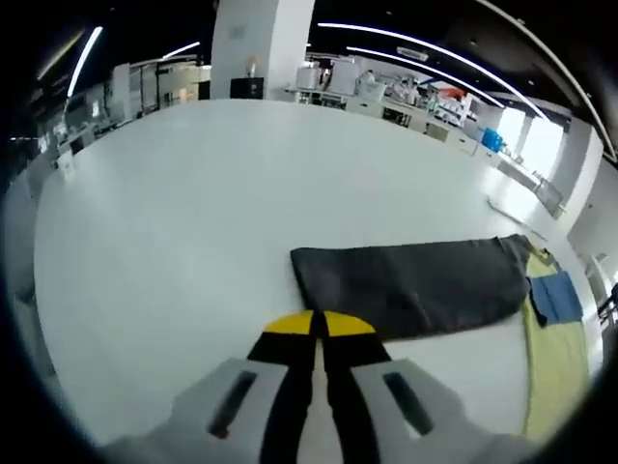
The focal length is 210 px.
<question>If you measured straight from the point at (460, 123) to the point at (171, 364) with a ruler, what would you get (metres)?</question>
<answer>6.553</answer>
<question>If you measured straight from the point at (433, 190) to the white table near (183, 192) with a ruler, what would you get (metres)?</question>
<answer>0.424</answer>
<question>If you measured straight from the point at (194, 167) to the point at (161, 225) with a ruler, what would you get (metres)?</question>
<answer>0.167</answer>
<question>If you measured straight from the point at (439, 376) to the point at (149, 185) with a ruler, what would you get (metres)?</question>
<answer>0.453</answer>
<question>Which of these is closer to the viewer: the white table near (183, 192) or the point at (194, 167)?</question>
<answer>white table near (183, 192)</answer>
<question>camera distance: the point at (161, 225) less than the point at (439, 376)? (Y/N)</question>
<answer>N</answer>
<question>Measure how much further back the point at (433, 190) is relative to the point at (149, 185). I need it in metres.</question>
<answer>0.083</answer>
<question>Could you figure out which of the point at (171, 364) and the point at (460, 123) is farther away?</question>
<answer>point at (460, 123)</answer>
